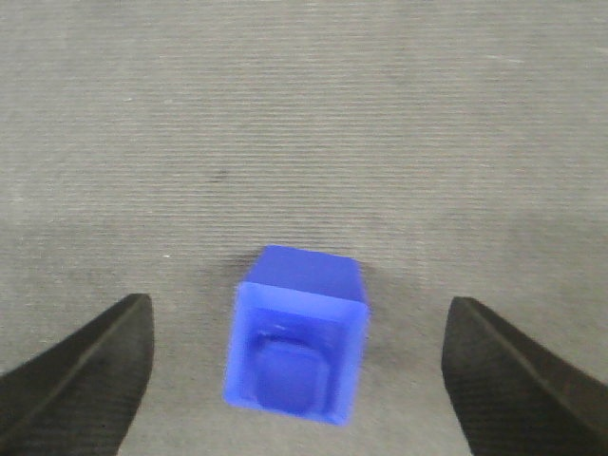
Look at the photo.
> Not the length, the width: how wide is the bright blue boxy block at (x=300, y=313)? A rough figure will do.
4cm
